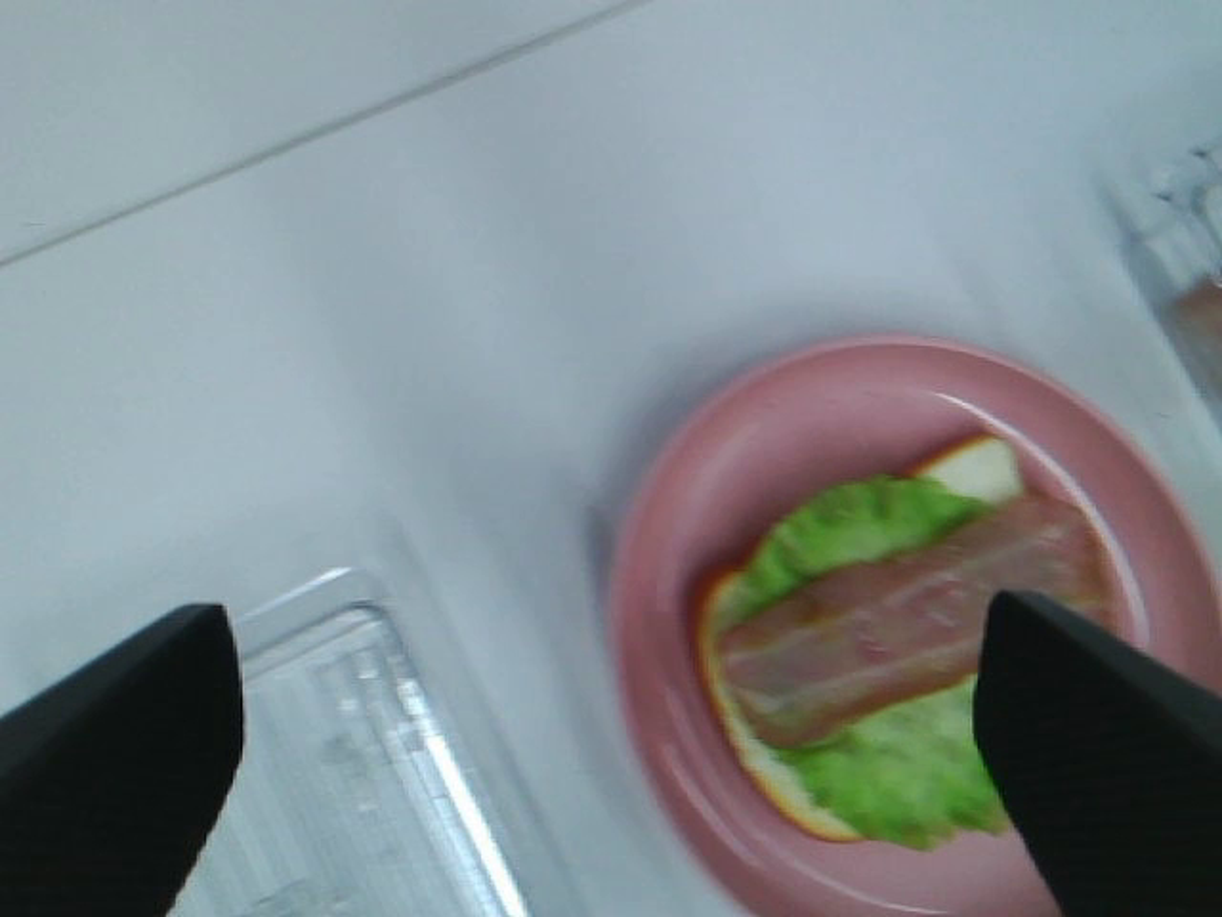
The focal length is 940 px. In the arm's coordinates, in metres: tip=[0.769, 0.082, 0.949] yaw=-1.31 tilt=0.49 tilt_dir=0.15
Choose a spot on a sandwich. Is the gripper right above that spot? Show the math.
Sandwich: pixel (837, 640)
Spot straight below the gripper: (557, 582)
Offset right in the picture ≈ 0.090 m
Offset up in the picture ≈ -0.016 m
Picture right, in the arm's axes = (cos(yaw), sin(yaw)) = (cos(-1.31), sin(-1.31)) = (0.258, -0.966)
Picture up, in the arm's axes = (-sin(yaw), cos(yaw)) = (0.966, 0.258)
Move = offset right · picture right + offset up · picture up = 0.090 · (0.258, -0.966) + (-0.016) · (0.966, 0.258) = (0.008, -0.091) m
New position = tip + move = (0.769, 0.082) + (0.008, -0.091) = (0.777, -0.009) m
Distance to move = √(0.008² + (-0.091)²) = 0.091 m
Lined up (within 0.02 m)? 0.091 ≥ 0.02, so no
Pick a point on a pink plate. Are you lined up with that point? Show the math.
Pink plate: pixel (867, 405)
Spot straight below the gripper: (557, 582)
Offset right in the picture ≈ 0.110 m
Offset up in the picture ≈ 0.065 m
Picture right, in the arm's axes = (cos(yaw), sin(yaw)) = (cos(-1.31), sin(-1.31)) = (0.258, -0.966)
Picture up, in the arm's axes = (-sin(yaw), cos(yaw)) = (0.966, 0.258)
Move = offset right · picture right + offset up · picture up = 0.110 · (0.258, -0.966) + 0.065 · (0.966, 0.258) = (0.091, -0.089) m
New position = tip + move = (0.769, 0.082) + (0.091, -0.089) = (0.860, -0.007) m
Distance to move = √(0.091² + (-0.089)²) = 0.127 m
Lined up (within 0.02 m)? 0.127 ≥ 0.02, so no
